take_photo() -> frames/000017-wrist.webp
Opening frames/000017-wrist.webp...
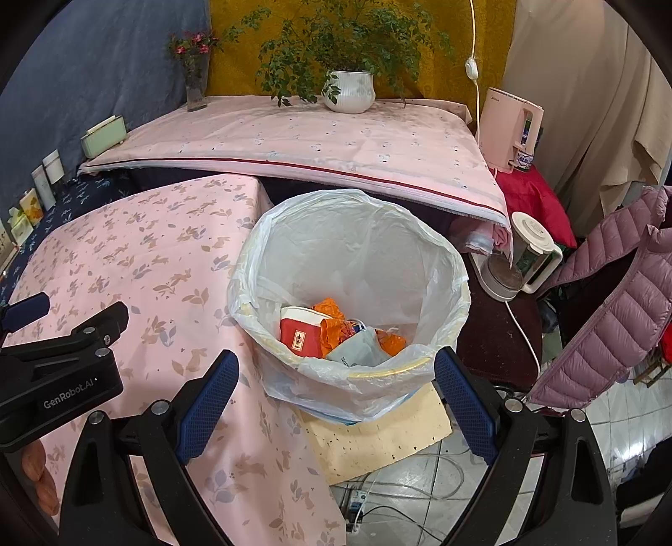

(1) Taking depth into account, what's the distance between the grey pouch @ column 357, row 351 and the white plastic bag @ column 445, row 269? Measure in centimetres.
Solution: 15
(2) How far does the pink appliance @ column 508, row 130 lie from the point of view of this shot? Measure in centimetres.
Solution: 51
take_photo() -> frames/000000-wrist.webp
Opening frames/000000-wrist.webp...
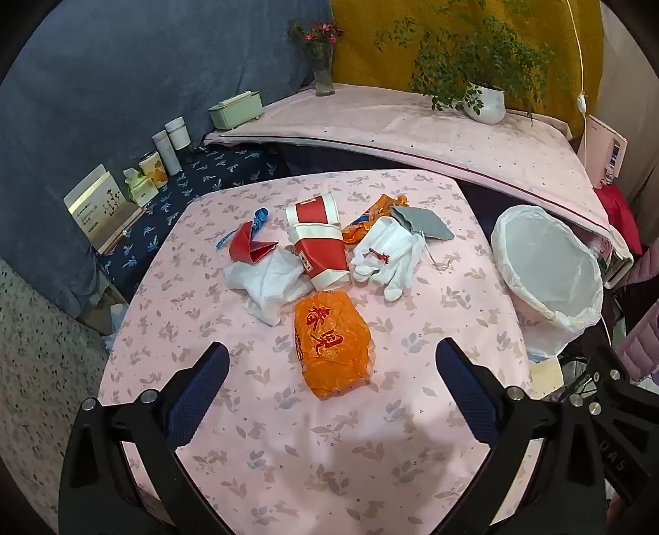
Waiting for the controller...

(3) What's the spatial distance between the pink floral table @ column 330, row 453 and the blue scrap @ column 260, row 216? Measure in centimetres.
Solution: 39
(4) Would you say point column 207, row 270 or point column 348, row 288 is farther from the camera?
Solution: point column 207, row 270
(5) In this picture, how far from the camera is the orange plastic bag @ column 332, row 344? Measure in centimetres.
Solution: 28
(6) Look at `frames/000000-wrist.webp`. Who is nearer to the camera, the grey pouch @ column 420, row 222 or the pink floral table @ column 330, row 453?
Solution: pink floral table
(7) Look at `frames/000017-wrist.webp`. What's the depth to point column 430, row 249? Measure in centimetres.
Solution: 31
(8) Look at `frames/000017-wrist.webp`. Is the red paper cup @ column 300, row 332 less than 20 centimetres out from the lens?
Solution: no
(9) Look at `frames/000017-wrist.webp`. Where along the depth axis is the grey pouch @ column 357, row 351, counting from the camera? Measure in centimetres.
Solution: 34
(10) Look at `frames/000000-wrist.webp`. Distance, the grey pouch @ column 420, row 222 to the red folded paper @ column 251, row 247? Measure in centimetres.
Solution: 26
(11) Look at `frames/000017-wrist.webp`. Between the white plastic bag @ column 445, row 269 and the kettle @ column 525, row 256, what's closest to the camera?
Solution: white plastic bag
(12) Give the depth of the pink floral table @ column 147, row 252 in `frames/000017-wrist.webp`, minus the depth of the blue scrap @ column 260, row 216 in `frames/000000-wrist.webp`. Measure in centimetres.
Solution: -16
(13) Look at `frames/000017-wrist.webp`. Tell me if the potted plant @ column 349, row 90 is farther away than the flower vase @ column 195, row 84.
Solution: no
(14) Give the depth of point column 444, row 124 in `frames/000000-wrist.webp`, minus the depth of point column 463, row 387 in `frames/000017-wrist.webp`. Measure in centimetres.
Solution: 56
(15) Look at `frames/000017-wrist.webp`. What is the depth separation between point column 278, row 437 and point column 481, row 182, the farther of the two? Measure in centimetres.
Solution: 14
